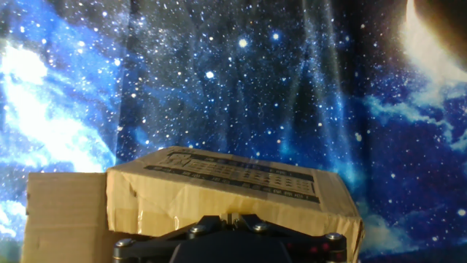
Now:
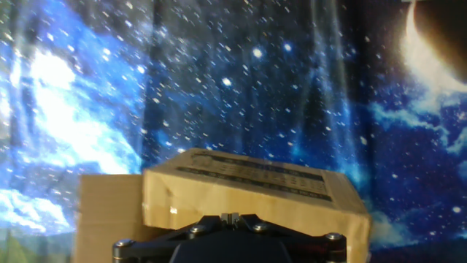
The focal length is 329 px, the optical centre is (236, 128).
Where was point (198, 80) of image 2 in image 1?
[179, 73]
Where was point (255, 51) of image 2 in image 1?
[241, 41]
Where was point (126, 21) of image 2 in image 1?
[101, 10]
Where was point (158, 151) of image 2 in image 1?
[136, 150]
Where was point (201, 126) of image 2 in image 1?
[182, 123]
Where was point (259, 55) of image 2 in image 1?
[244, 45]
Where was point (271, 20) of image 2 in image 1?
[257, 6]
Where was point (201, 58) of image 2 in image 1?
[181, 49]
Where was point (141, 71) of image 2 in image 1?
[117, 64]
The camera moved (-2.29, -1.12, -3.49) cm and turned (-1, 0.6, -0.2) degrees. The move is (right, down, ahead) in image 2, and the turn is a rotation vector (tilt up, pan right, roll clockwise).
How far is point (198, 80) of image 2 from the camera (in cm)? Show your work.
Same point in image 1: (179, 73)
Lens distortion: small
With the camera's turn undone = (179, 73) rotated by (1, -0.6, 0.2) degrees = (175, 67)
Parallax in x = 175 - 198 = -23 px
Pixels from centre = 175 - 236 = -61 px
Depth = (focal length * move right - pixels from centre * move ahead) / parallax = (329 * (-2.29) - (-61) * (-3.49)) / (-23) = (-753.41 - 212.89) / (-23) = -966.3 / (-23) = 42.0 cm
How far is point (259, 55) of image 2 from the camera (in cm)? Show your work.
Same point in image 1: (244, 45)
Lens distortion: small
With the camera's turn undone = (244, 45) rotated by (1, -0.6, 0.2) degrees = (241, 39)
Parallax in x = 241 - 259 = -18 px
Pixels from centre = 241 - 236 = 5 px
Depth = (focal length * move right - pixels from centre * move ahead) / parallax = (329 * (-2.29) - 5 * (-3.49)) / (-18) = (-753.41 - (-17.45)) / (-18) = -735.96 / (-18) = 40.9 cm
